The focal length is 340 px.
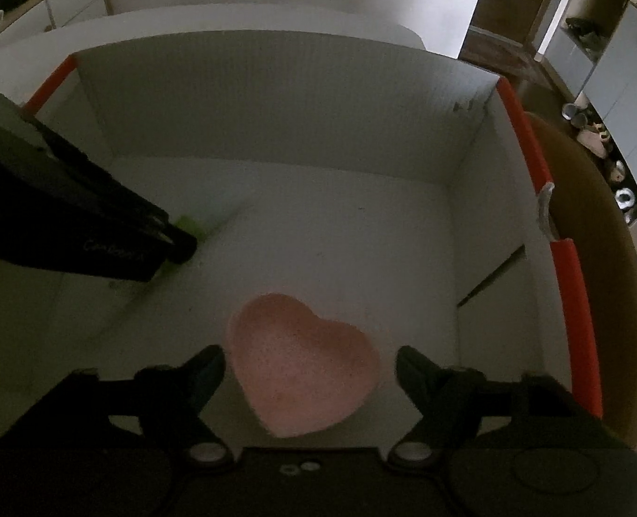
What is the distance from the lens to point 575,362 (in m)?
0.092

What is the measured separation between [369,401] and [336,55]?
0.636 feet

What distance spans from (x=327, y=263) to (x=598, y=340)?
237mm

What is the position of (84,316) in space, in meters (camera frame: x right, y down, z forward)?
(-0.149, 0.036, 0.184)

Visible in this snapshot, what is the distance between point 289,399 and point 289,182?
6.33 inches

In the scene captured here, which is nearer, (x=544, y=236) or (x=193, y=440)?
(x=193, y=440)

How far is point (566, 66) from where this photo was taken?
1702 millimetres

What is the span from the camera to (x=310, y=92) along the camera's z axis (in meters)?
0.200

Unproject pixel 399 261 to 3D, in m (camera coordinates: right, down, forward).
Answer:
(0.052, 0.002, 0.221)

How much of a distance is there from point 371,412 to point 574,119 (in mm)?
2321

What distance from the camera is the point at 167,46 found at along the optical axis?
0.169 metres

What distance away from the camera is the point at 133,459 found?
0.047 m

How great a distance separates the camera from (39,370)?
163 millimetres

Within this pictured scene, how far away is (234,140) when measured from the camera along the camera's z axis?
23.7cm

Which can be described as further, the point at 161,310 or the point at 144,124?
the point at 144,124

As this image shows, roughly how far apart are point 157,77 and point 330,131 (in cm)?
12.2

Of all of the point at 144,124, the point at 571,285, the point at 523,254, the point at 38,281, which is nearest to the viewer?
the point at 571,285

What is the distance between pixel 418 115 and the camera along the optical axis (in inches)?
8.04

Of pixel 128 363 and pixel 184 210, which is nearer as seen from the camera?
pixel 128 363

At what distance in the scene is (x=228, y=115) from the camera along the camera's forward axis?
218 mm

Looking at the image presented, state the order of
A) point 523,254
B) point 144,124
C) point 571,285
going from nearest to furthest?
1. point 571,285
2. point 523,254
3. point 144,124

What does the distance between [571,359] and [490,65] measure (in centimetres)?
237.8

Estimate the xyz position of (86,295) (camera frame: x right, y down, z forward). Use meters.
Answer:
(-0.150, 0.023, 0.190)
